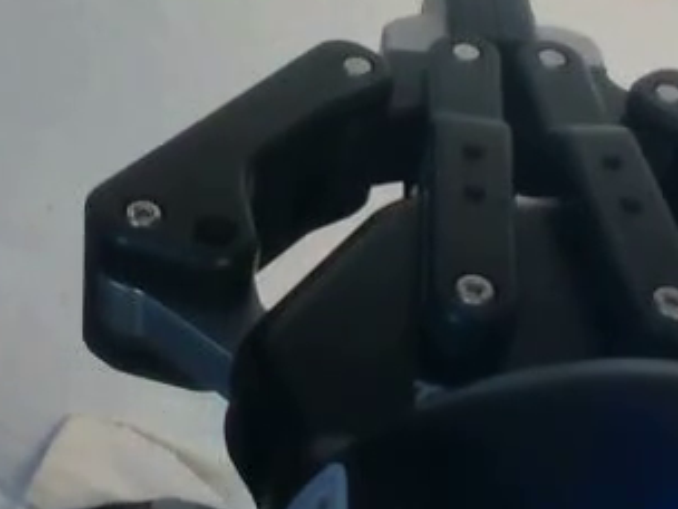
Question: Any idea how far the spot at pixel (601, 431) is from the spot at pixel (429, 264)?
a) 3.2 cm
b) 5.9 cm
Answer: a

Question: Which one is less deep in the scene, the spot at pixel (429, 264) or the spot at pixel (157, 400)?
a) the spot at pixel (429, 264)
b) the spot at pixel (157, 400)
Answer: a

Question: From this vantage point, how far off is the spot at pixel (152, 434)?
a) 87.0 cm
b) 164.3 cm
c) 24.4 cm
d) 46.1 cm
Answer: a

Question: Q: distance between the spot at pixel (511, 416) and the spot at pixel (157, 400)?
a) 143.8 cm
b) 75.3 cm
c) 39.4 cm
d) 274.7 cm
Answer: b

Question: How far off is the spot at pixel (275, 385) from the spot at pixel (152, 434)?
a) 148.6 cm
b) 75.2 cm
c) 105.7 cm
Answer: b

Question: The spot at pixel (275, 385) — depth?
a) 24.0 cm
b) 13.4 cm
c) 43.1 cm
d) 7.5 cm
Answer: b

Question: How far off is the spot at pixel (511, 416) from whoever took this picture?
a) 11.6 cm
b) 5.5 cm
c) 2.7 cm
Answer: a

